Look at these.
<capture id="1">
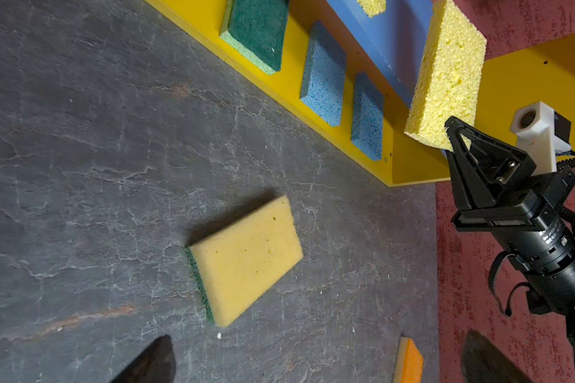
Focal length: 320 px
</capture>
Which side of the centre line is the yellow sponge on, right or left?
right
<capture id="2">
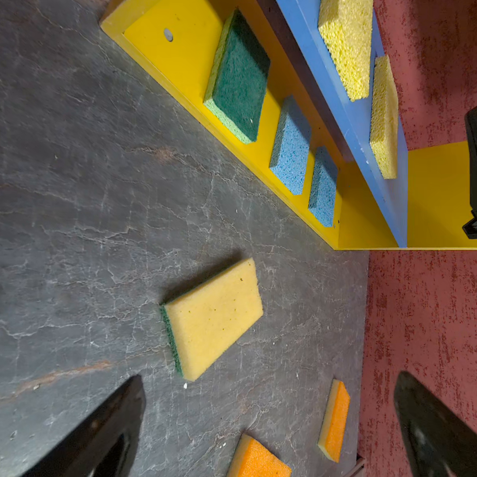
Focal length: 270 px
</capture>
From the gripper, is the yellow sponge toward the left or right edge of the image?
right
